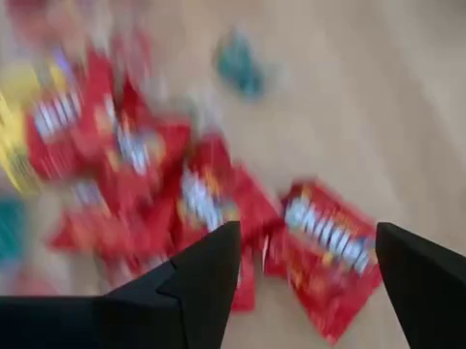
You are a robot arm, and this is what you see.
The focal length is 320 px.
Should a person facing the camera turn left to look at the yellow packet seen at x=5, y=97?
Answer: No
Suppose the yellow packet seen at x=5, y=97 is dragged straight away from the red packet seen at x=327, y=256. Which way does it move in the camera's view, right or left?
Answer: Left
